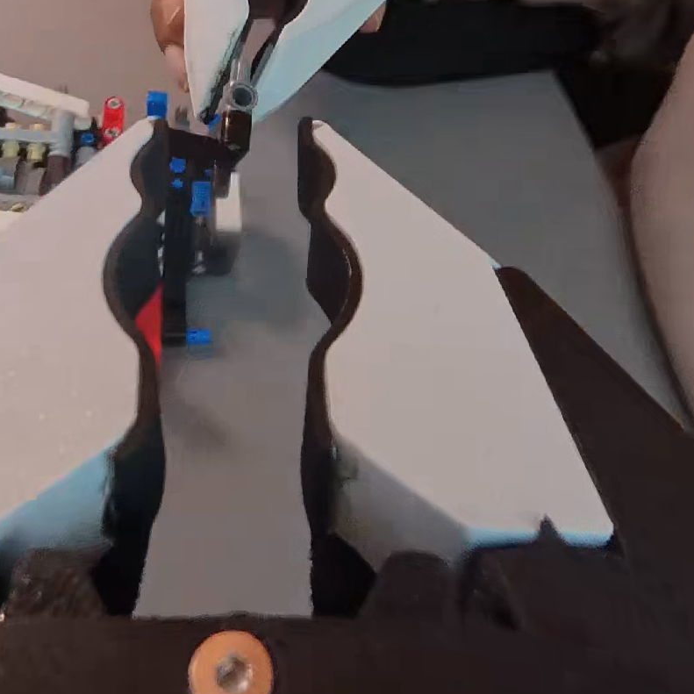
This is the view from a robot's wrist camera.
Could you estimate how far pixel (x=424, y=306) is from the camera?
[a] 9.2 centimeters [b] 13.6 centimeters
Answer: [a] 9.2 centimeters
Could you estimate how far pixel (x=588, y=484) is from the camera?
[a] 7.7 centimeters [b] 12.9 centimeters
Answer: [a] 7.7 centimeters
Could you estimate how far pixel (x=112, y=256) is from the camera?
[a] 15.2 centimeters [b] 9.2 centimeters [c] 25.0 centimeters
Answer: [b] 9.2 centimeters
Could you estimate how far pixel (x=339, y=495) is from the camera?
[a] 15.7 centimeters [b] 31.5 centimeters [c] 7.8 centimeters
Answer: [c] 7.8 centimeters
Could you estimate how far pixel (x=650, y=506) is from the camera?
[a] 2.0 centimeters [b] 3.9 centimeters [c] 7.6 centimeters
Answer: [c] 7.6 centimeters
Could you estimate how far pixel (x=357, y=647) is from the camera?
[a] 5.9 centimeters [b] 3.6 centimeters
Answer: [a] 5.9 centimeters
